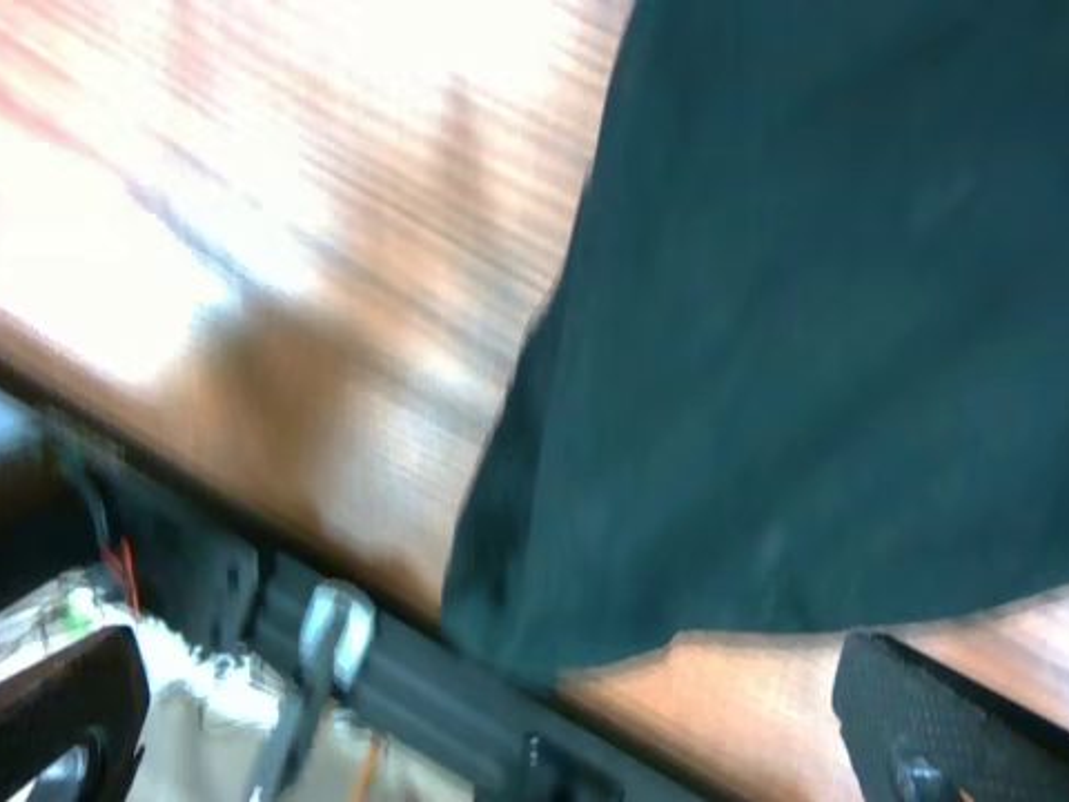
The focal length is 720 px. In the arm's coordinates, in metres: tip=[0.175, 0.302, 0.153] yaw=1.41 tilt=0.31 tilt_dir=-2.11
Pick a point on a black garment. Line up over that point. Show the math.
Black garment: pixel (865, 411)
Spot straight below the gripper: (626, 403)
Offset right in the picture: about 0.060 m
Offset up in the picture: about 0.004 m
Picture right, in the arm's axes = (cos(yaw), sin(yaw)) = (cos(1.41), sin(1.41)) = (0.160, 0.987)
Picture up, in the arm's axes = (-sin(yaw), cos(yaw)) = (-0.987, 0.160)
Move = offset right * picture right + offset up * picture up = 0.060 * (0.160, 0.987) + 0.004 * (-0.987, 0.160) = (0.006, 0.060) m
Goal = tip + move = (0.175, 0.302) + (0.006, 0.060) = (0.181, 0.362) m
Length of the move = sqrt(0.006^2 + 0.060^2) = 0.060 m
Lined up to begin with (within 0.02 m)? 0.060 >= 0.02, so no
